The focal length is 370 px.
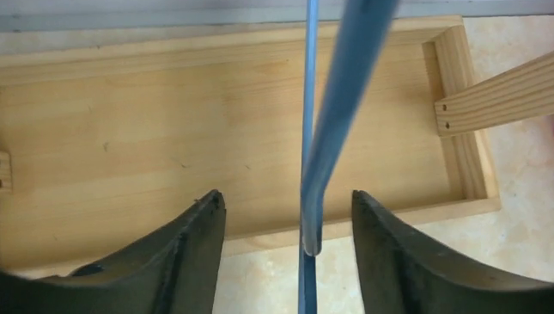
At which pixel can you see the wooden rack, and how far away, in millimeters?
(115, 135), 432 millimeters

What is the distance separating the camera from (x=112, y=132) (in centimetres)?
43.2

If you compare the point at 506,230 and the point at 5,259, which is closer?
the point at 5,259

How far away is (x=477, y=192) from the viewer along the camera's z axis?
0.422 meters

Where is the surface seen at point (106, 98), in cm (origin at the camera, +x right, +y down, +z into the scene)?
(-19.8, -6.8, 43.5)

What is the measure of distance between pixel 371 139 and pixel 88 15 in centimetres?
38.3

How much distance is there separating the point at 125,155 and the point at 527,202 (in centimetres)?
50.0

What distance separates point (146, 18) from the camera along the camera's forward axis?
0.464m

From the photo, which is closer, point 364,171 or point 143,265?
point 143,265

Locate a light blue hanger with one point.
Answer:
(347, 75)

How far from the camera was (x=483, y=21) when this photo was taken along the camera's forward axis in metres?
0.493

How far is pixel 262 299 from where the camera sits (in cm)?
42.7

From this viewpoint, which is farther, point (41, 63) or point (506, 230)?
point (506, 230)

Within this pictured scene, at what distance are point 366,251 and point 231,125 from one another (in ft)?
1.122

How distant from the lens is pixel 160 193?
1.403 ft

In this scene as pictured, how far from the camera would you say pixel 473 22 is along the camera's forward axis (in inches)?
19.36

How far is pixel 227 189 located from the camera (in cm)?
43.4

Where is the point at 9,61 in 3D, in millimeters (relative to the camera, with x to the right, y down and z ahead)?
(-281, -100, 392)

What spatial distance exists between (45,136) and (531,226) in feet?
1.962
